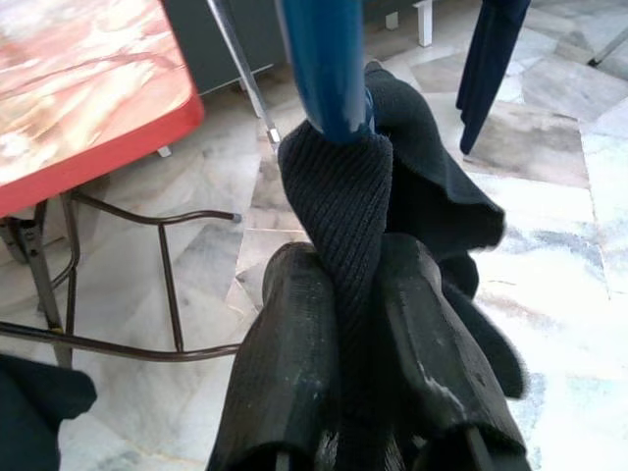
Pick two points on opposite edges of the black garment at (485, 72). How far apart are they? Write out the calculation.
Real size ~ 9.8 cm
Edge pixels: (465, 66), (502, 78)
Apparent size = sqrt((502 - 465)**2 + (78 - 66)**2) = 39 px
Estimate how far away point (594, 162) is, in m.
1.023
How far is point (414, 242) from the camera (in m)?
0.083
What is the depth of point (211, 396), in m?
0.867
